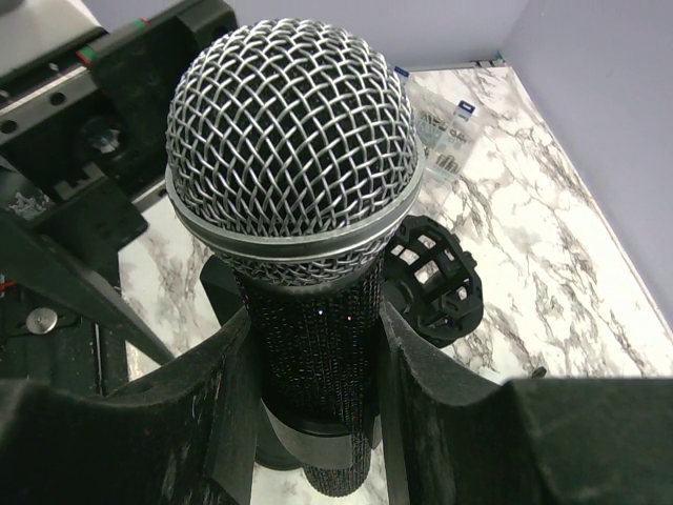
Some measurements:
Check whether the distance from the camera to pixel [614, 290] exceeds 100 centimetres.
no
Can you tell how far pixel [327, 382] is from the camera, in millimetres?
Pixel [327, 382] sits about 122 millimetres away.
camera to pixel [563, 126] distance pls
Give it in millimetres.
Somewhere near 711 millimetres.
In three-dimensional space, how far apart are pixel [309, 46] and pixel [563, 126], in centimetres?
About 77.1 centimetres, straight-line.
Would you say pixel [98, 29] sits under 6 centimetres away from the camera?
no
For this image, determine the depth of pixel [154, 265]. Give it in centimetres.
Around 49.6 centimetres.
